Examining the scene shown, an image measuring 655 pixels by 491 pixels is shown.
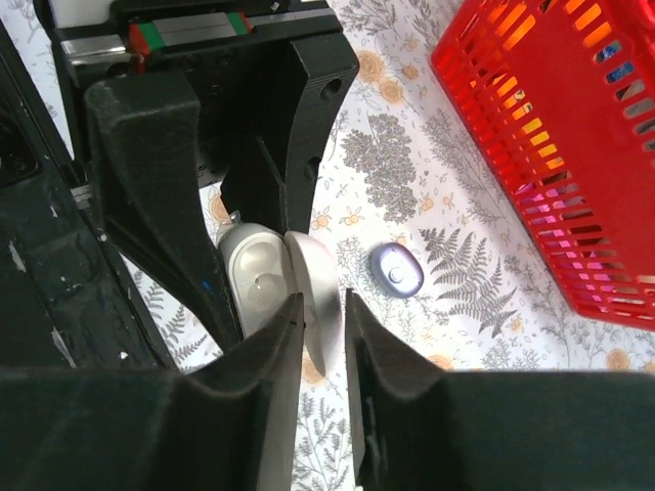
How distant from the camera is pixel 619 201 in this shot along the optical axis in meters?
0.36

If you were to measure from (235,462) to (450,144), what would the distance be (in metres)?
0.50

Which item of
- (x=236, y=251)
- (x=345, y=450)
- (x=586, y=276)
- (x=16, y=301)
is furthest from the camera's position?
(x=586, y=276)

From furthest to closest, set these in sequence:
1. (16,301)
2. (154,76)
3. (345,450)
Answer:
(345,450) > (16,301) > (154,76)

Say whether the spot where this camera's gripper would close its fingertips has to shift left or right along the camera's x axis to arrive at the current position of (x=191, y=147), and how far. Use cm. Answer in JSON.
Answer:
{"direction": "left", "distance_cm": 3.5}

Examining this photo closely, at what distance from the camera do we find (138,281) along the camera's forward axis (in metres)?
0.39

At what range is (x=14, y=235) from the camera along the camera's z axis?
0.36m

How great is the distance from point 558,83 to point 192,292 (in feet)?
1.21

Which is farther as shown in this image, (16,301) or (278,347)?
(16,301)

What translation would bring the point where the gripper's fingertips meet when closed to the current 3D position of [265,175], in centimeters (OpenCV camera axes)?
(-2.2, -4.7, 0.0)

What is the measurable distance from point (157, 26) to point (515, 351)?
0.50 meters

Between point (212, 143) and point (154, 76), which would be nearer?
point (154, 76)

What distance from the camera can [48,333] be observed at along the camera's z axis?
36.1 cm

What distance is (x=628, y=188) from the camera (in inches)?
13.72

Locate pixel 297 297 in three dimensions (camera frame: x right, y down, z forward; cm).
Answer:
(-1.0, 1.6, 13.7)

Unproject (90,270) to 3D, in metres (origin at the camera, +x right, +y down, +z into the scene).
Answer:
(-0.225, 0.019, 0.378)

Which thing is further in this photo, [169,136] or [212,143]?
[212,143]

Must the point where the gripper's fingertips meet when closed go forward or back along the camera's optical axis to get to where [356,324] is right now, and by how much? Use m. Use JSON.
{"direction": "back", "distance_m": 0.041}

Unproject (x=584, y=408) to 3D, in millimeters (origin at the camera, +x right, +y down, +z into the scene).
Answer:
(21, 13, 32)

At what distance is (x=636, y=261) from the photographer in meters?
0.38

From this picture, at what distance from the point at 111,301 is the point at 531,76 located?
0.45 meters

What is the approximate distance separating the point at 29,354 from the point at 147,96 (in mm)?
370

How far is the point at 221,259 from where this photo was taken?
0.15 m

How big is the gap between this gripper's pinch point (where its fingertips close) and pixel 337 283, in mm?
8

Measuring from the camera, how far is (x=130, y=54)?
0.315ft

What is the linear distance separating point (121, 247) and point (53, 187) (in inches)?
11.21

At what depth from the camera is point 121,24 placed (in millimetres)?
95
